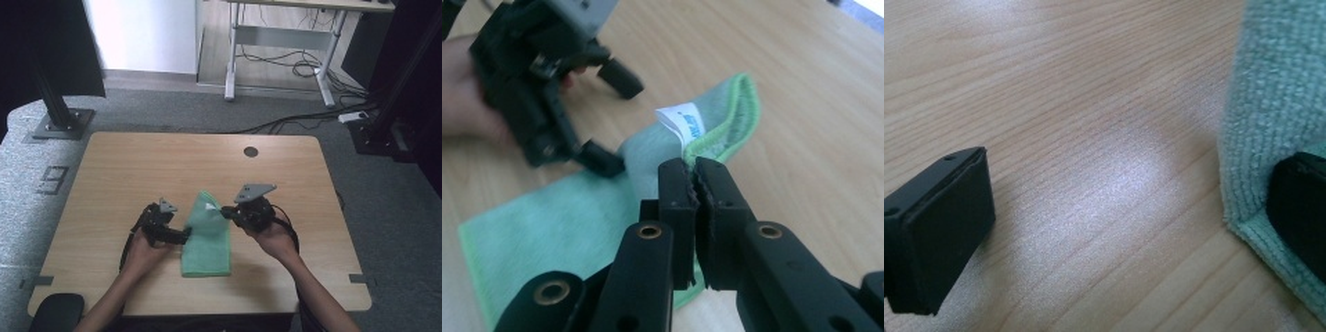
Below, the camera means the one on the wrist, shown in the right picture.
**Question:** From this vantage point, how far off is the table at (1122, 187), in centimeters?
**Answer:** 10.2 centimeters

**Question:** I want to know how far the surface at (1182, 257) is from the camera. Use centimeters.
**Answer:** 9.3 centimeters

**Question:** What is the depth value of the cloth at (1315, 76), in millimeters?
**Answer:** 66 millimeters

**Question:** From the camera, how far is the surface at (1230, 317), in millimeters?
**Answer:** 86 millimeters

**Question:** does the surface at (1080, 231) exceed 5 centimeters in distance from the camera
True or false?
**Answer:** true

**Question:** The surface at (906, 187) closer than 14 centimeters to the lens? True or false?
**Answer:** true

